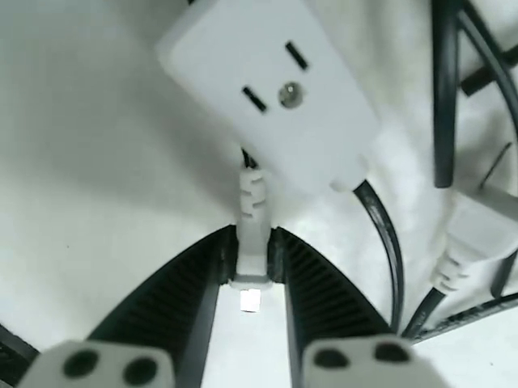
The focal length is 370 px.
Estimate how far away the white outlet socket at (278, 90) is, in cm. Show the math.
Real size ~ 2.7 cm
Endpoints: (234, 136), (328, 40)
Size in pixels = sqrt((328 - 234)**2 + (136 - 40)**2) = 134 px
Depth = focal length * real size / size in pixels = 370 * 2.7 / 134 = 7.5 cm
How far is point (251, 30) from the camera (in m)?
0.068
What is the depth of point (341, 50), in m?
0.095
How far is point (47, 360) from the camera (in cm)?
7.0
